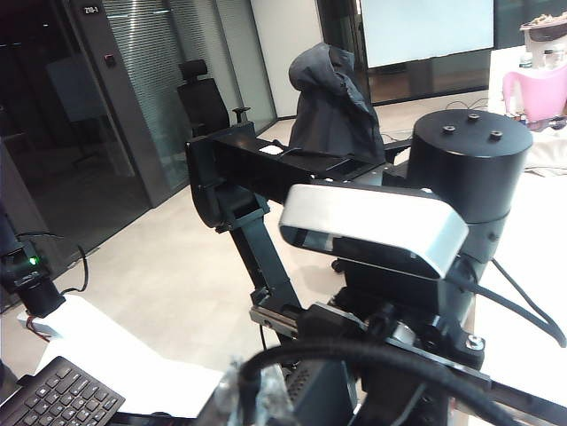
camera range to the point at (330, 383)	0.16 metres
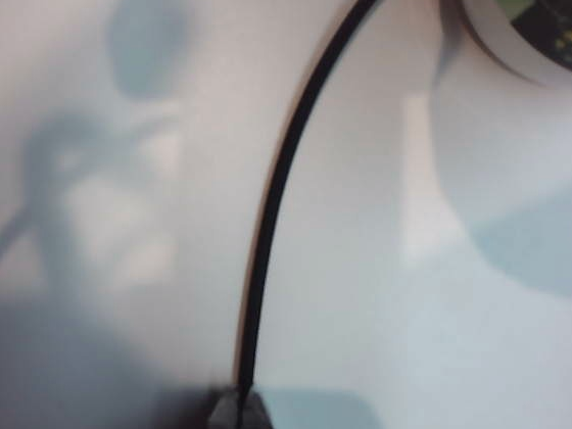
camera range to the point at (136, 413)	0.10 metres
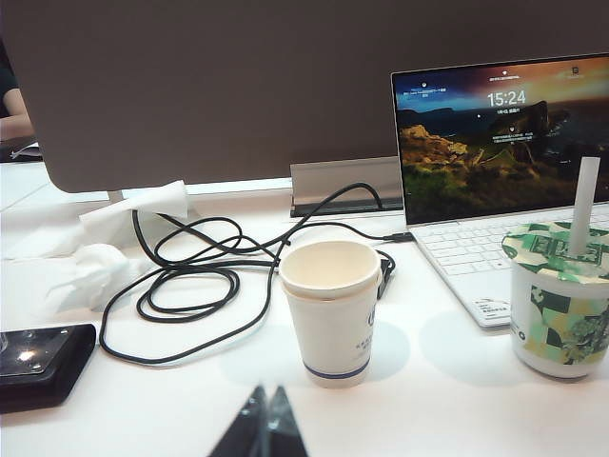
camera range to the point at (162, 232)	0.62 metres
